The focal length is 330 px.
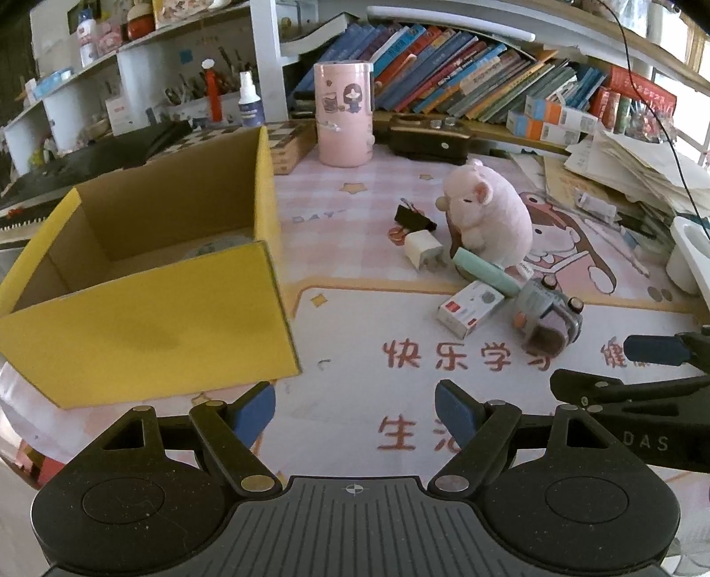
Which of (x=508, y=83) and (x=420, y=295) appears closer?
(x=420, y=295)

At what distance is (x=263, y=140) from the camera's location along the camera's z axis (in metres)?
0.256

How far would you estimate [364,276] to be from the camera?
30.2 cm

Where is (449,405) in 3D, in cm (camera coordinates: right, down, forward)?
(3.6, 3.8, 12.0)

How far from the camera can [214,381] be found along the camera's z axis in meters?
0.216

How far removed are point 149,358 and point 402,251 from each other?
24.8 centimetres

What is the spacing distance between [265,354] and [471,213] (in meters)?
0.200

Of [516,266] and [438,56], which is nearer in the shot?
[516,266]

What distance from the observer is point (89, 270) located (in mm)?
283

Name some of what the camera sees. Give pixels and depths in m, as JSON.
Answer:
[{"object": "black binder clip", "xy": [412, 217], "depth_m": 0.342}, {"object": "grey-purple toy truck", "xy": [548, 317], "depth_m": 0.219}, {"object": "pink plush pig", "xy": [488, 214], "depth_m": 0.260}, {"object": "pink cylindrical canister", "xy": [343, 113], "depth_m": 0.407}, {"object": "white charger cube", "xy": [424, 250], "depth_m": 0.289}, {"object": "open yellow cardboard box", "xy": [147, 319], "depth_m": 0.159}]

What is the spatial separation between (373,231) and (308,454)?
24.0 cm

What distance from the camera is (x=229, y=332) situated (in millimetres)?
184

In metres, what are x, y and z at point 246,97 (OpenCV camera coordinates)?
(-0.158, -0.300, 0.389)

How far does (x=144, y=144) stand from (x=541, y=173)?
0.764 meters

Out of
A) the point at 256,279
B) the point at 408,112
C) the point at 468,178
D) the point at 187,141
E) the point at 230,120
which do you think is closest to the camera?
the point at 256,279

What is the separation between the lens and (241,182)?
0.318m

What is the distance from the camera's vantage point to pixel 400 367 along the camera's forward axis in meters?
0.236

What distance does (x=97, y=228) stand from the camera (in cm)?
29.5
